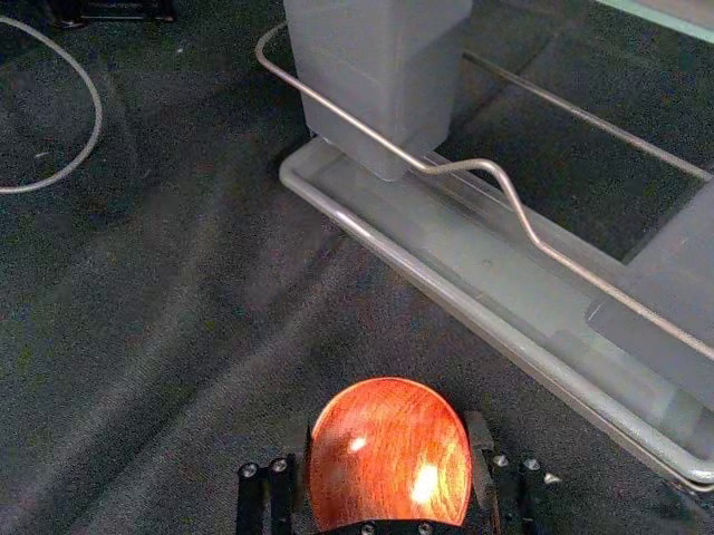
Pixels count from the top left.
Q1. I need to know which of the surface at (321, 162) and the surface at (199, 492) is farther from the camera.
A1. The surface at (321, 162).

Q2. In this picture, how far from the camera is the surface at (146, 305)?
A2. 22.1 centimeters.

Q3. Less than 49 centimeters between the lens and the surface at (155, 241)?
A3. Yes.

